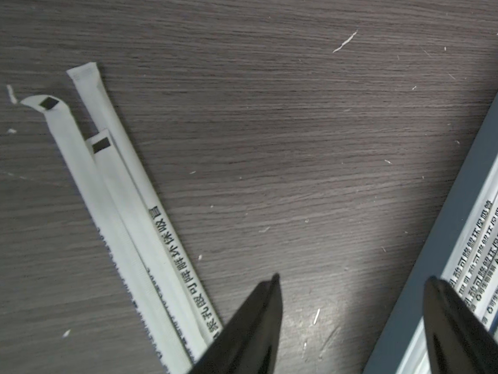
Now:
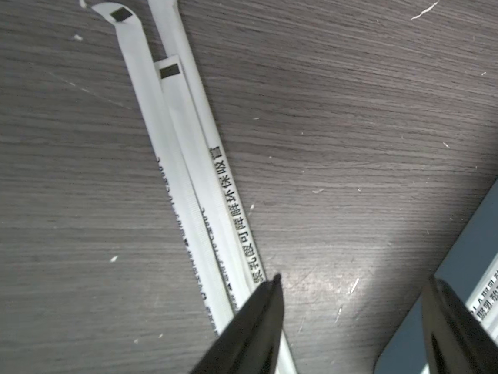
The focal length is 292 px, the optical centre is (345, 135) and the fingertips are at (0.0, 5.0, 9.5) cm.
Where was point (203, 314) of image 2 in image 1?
[162, 373]
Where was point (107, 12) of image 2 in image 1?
[36, 104]
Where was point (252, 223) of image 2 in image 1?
[202, 273]
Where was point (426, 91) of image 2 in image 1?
[359, 115]
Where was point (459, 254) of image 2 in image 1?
[425, 263]
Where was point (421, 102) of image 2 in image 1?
[356, 126]
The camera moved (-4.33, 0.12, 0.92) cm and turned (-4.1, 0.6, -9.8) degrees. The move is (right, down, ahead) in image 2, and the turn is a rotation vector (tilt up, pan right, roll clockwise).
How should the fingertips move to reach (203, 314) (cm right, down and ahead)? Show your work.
In image 1: (162, 373)
Lens distortion: small
Without the rotation = (162, 373) rotated by (4.1, -0.6, 9.8) degrees = (132, 309)
Disparity in x = 132 - 203 = -71 px
Pixels from centre = 132 - 345 = -213 px
Depth = (focal length · move right - pixels from centre · move ahead) / disparity = (292 · (-4.33) - (-213) · 0.92) / (-71) = (-1264.36 - (-195.96)) / (-71) = -1068.4 / (-71) = 15.0 cm
Right of the camera ≈ -7.2 cm
Down from the camera ≈ 8.7 cm
Offset = (right, down, depth) - fingertips = (-7.2, 8.7, 15.0) - (0.0, 5.0, 9.5) = (-7.2, 3.7, 5.5) cm
If I closed now, would that point be between the fingertips? no
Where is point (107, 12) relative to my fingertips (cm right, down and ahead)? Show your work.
In image 1: (36, 104)
Lens distortion: small
Without the rotation = (36, 104) rotated by (4.1, -0.6, 9.8) degrees = (36, 28)
Disparity in x = 36 - 107 = -71 px
Pixels from centre = 36 - 345 = -309 px
Depth = (focal length · move right - pixels from centre · move ahead) / disparity = (292 · (-4.33) - (-309) · 0.92) / (-71) = (-1264.36 - (-284.28)) / (-71) = -980.08 / (-71) = 13.8 cm
Right of the camera ≈ -11.3 cm
Down from the camera ≈ -5.4 cm
Offset = (right, down, depth) - fingertips = (-11.3, -5.4, 13.8) - (0.0, 5.0, 9.5) = (-11.3, -10.4, 4.3) cm
If I closed now, would that point be between the fingertips? no
